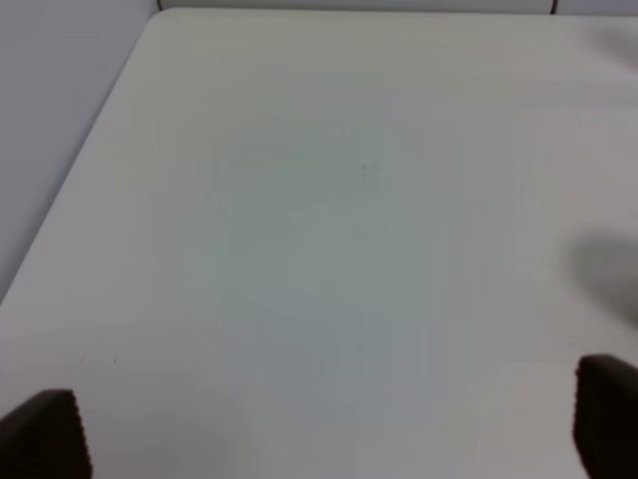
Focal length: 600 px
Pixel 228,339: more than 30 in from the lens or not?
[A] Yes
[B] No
[B]

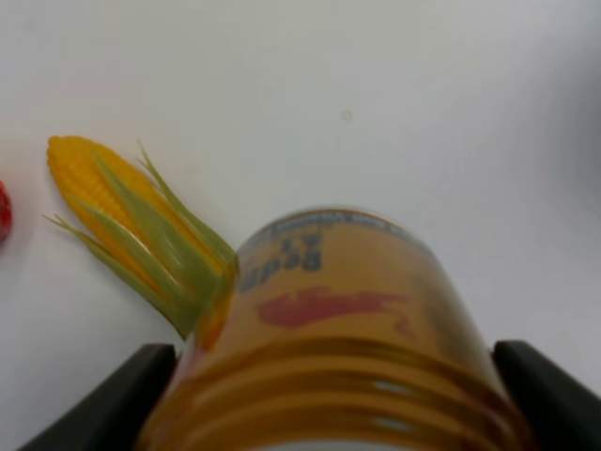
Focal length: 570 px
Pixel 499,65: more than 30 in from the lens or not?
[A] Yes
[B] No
[B]

